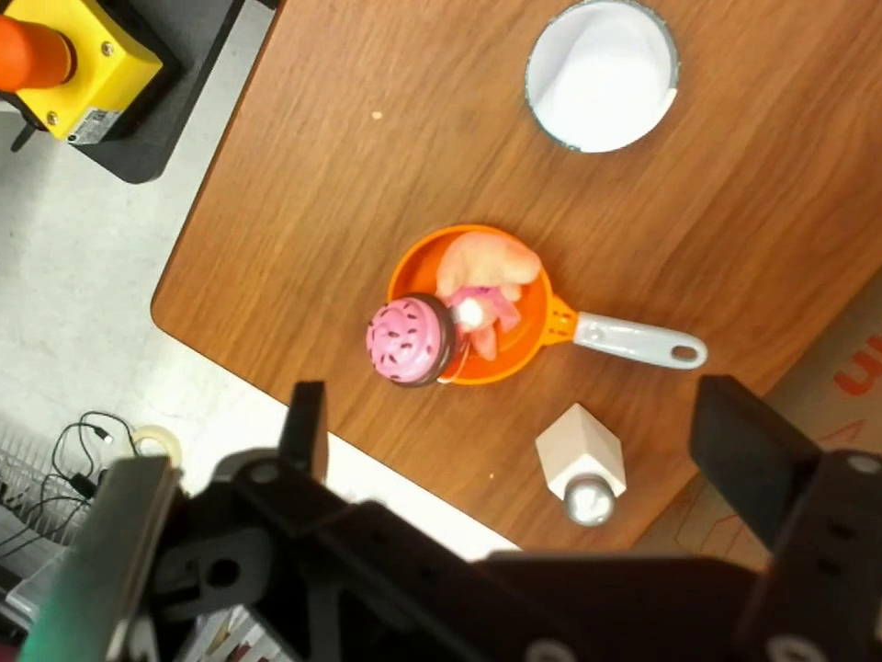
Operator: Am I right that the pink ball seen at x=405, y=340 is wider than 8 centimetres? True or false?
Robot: False
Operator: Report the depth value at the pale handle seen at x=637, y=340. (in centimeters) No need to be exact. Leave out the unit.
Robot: 34
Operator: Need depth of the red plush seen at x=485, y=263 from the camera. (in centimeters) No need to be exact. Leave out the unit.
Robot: 34
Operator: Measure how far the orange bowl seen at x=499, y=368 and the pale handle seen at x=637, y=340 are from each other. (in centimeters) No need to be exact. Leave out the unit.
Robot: 7
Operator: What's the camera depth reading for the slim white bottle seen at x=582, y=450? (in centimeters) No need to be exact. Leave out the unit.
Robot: 35
